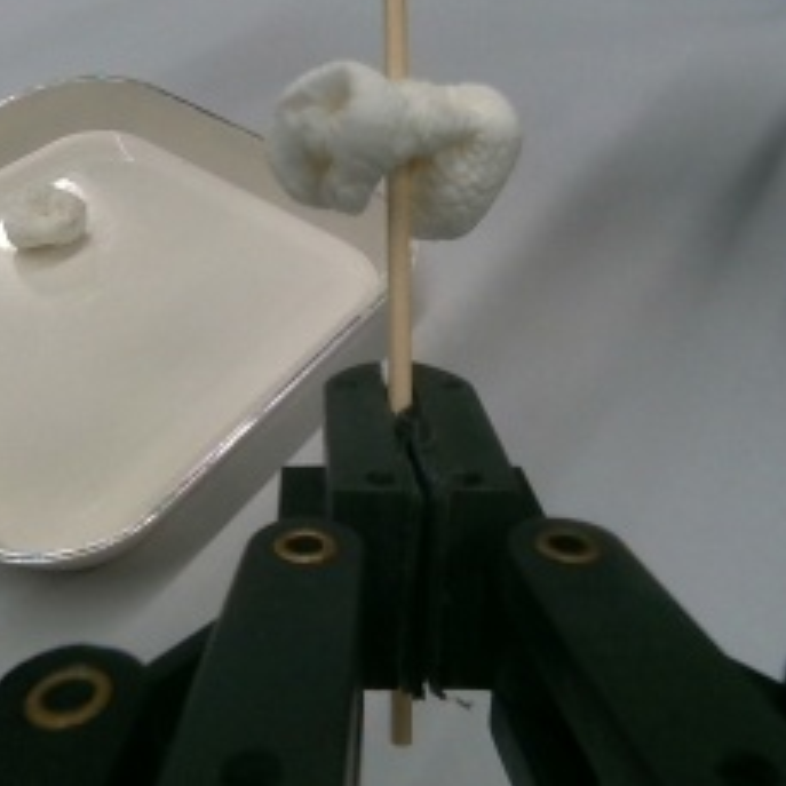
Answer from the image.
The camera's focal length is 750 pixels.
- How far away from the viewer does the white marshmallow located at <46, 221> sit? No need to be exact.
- 8 inches
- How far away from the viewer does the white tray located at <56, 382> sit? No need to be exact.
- 7 inches
